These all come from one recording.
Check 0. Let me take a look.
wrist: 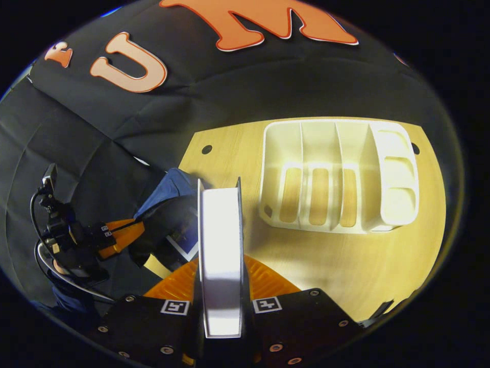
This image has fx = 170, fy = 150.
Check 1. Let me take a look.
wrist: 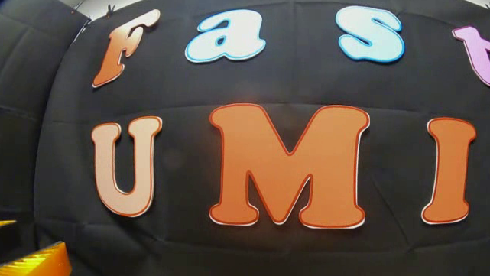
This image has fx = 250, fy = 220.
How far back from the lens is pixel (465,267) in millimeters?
341
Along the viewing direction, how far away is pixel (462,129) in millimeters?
404
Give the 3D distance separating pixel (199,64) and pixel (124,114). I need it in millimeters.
262
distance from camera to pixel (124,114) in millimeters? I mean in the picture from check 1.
647
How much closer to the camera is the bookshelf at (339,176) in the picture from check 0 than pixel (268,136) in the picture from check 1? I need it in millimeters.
102
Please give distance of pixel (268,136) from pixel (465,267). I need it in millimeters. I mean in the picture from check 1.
635
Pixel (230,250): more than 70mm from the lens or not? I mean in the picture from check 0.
yes
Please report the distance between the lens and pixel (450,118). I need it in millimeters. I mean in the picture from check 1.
417
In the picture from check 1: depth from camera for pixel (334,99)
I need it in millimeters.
498
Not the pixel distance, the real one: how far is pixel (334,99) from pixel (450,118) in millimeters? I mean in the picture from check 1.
284
